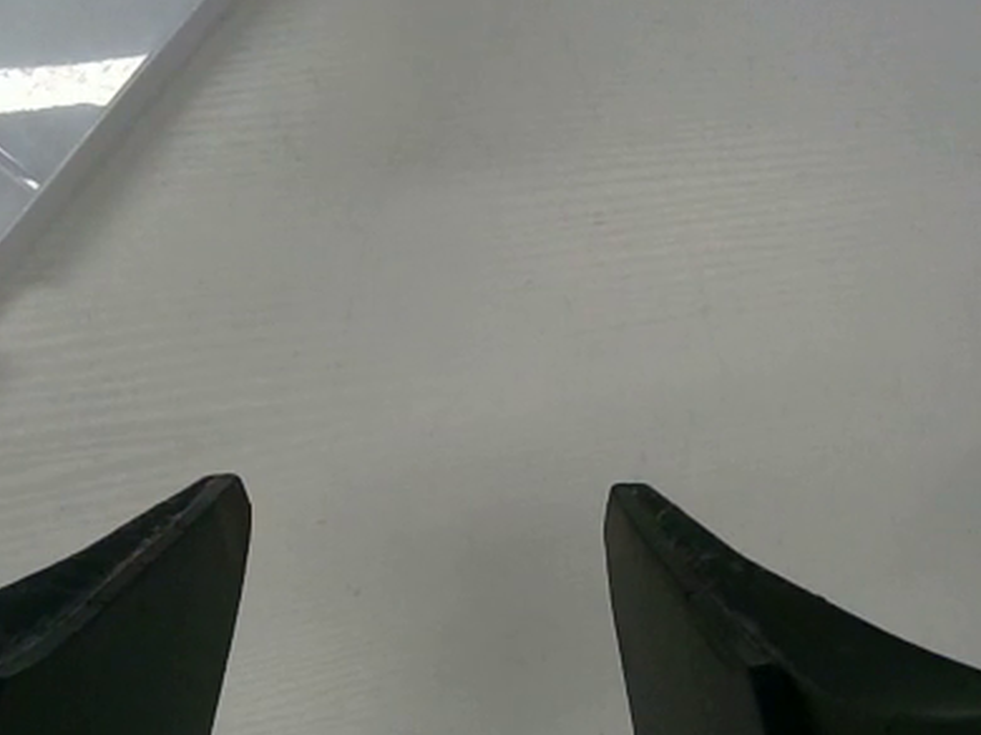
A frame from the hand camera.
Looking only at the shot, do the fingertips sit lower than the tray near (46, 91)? Yes.
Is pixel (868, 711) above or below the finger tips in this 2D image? Below.
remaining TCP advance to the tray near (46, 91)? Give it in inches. 6.3 in.
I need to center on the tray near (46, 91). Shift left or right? Left.
